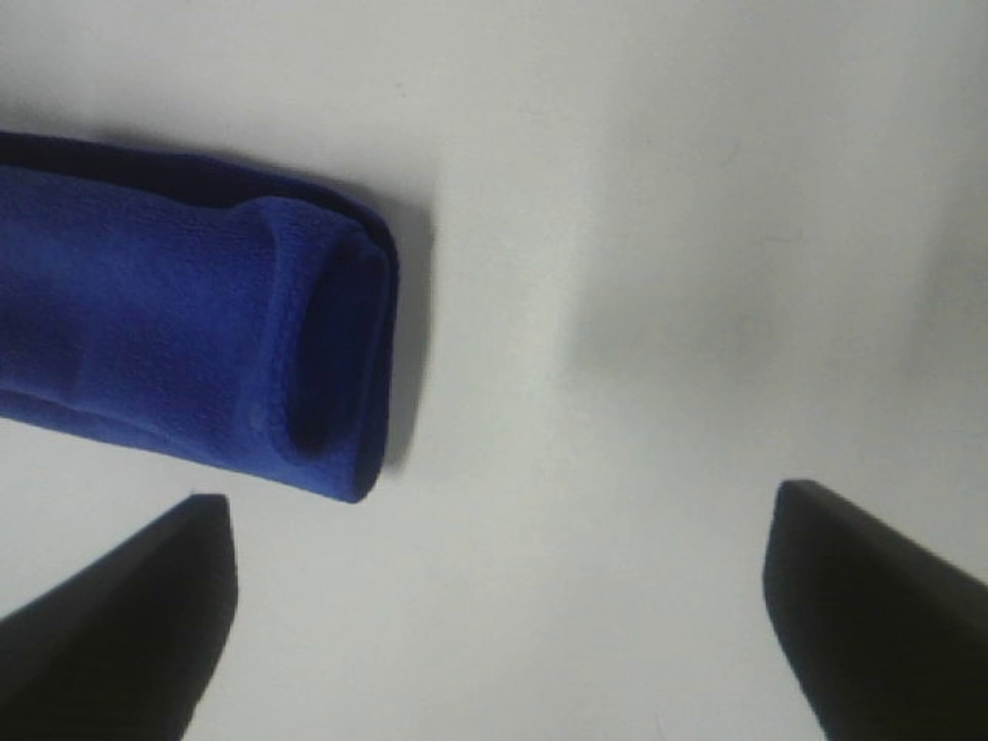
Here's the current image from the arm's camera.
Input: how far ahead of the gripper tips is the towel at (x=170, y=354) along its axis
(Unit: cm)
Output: Approximately 8.4 centimetres
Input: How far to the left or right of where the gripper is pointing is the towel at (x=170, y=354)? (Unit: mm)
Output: 81 millimetres to the left
